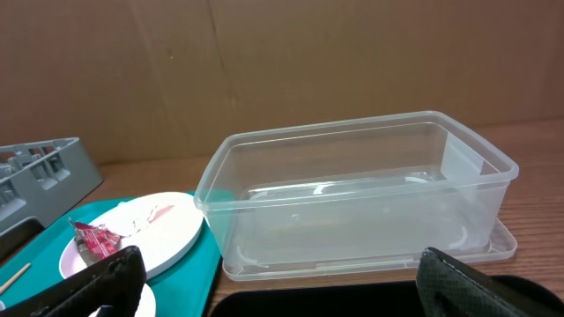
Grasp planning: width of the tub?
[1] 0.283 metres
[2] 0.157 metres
1
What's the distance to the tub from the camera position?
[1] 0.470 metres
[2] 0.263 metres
2
